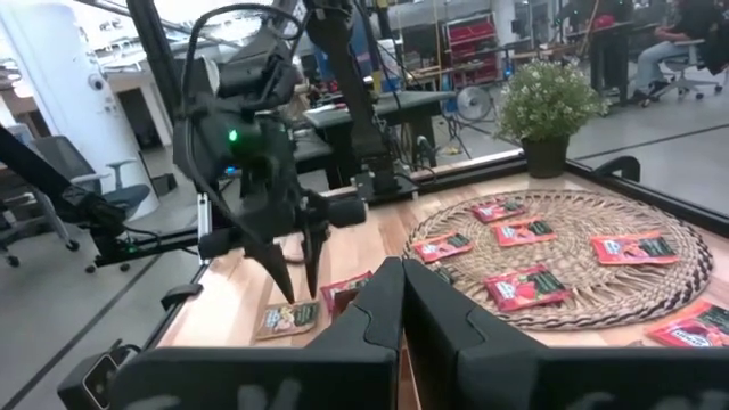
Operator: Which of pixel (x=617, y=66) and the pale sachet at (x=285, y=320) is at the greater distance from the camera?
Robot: The more distant is pixel (x=617, y=66).
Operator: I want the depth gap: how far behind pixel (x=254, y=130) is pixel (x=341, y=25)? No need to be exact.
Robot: It's 201 mm farther away.
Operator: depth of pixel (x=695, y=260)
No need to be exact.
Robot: 406 mm or so.
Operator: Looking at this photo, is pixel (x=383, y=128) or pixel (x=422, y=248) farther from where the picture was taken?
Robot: I think pixel (x=383, y=128).
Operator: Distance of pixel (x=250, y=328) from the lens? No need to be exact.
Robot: Maybe 469 mm.
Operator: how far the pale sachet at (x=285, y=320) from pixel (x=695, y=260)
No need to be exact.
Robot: Around 478 mm, point to point.
